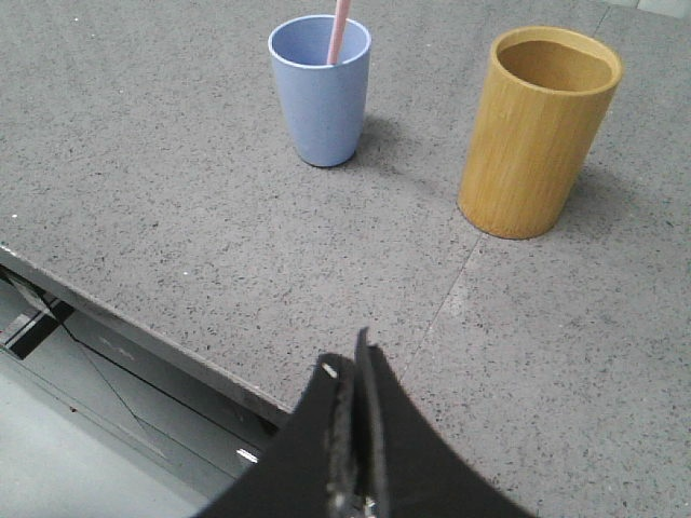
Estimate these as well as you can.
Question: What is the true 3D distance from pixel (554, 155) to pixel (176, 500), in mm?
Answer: Looks like 1050 millimeters.

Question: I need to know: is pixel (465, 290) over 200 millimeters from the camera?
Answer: yes

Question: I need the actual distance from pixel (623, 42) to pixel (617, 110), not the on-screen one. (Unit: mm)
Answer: About 136 millimeters.

